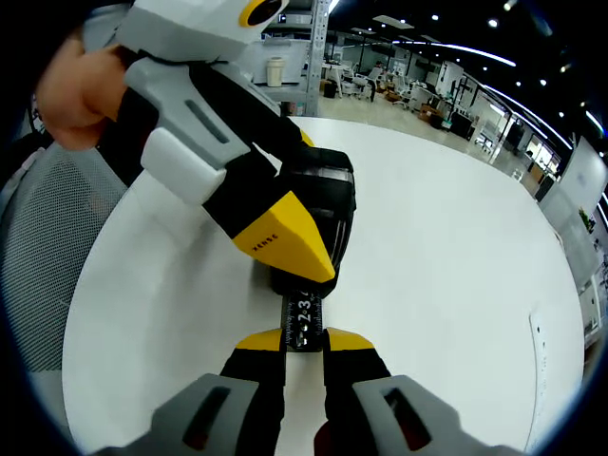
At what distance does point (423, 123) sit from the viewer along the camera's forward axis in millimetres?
3122

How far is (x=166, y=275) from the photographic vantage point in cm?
14.1

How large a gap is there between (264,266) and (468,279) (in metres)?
0.211

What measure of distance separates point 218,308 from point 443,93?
5.586 metres

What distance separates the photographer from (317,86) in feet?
2.172

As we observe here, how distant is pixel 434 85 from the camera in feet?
10.819

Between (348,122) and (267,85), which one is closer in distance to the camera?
(348,122)

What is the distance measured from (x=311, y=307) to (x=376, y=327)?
5.8 cm

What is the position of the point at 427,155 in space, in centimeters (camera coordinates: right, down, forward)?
(24.8, -16.3, 34.0)

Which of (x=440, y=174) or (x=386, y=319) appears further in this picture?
(x=440, y=174)

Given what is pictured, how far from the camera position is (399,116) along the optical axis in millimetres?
3086

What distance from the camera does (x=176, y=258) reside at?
0.499ft

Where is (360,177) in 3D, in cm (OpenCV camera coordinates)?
(6.9, -7.5, 25.0)

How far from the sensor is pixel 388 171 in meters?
0.269

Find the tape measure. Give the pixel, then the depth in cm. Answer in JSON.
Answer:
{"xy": [339, 204], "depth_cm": 10.1}

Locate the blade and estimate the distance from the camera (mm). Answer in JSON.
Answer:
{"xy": [305, 312], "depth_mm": 114}

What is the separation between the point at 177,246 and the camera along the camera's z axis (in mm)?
160

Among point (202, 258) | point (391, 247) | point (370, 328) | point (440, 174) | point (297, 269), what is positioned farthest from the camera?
point (440, 174)

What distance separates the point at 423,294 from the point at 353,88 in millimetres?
4567
